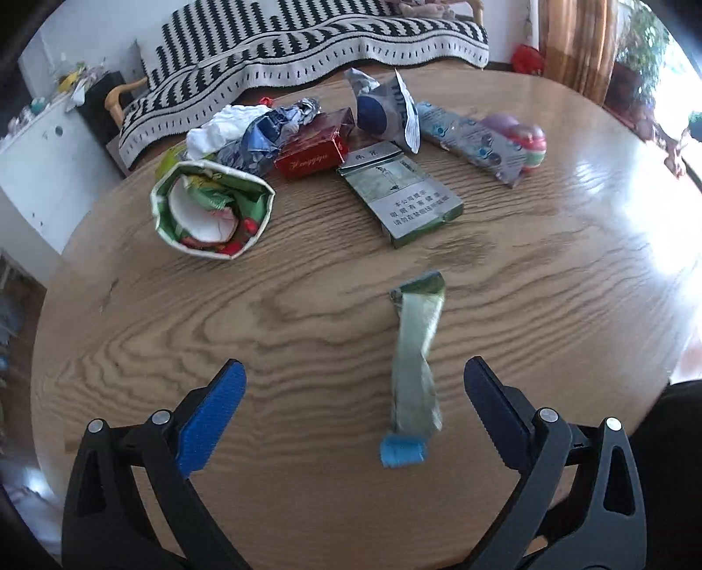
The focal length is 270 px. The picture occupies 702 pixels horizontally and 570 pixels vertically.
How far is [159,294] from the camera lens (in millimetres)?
187

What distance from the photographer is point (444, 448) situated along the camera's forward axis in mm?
113

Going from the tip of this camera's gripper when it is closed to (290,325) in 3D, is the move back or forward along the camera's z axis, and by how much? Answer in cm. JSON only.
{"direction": "forward", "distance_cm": 2.8}

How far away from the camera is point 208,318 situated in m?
0.17

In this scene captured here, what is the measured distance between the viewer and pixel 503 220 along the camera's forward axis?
6.85 inches

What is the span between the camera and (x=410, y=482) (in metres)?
0.11

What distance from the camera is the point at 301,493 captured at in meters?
0.11

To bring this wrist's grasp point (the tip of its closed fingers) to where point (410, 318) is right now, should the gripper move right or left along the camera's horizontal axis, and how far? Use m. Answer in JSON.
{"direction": "right", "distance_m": 0.028}

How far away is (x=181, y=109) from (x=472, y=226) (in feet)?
3.56

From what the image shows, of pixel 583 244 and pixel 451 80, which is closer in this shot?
pixel 583 244

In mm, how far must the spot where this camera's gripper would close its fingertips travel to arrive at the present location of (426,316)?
41

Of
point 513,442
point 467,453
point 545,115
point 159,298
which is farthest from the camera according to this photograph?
point 545,115

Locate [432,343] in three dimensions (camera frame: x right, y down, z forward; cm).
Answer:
(4.4, 3.2, 14.1)

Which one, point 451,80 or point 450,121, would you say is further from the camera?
point 451,80

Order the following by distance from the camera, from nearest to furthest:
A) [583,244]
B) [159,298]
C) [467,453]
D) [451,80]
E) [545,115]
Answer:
[467,453] < [583,244] < [159,298] < [545,115] < [451,80]

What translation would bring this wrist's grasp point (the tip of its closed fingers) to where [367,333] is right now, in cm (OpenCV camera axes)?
(0.9, -0.7, 1.9)

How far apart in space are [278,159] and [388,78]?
0.29m

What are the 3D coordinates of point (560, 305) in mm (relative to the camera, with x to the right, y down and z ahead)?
(135, 13, 136)

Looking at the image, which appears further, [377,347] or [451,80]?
[451,80]

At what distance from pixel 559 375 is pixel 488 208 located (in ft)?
0.42

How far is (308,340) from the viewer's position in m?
0.15

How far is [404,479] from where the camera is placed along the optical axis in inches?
4.26

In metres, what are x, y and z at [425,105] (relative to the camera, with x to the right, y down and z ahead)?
(0.068, -0.167, 0.204)

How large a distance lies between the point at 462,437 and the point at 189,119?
1.16 m

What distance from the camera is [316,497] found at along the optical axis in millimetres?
108

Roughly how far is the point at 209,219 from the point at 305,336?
11.6cm

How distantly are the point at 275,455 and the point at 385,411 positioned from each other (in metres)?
0.07
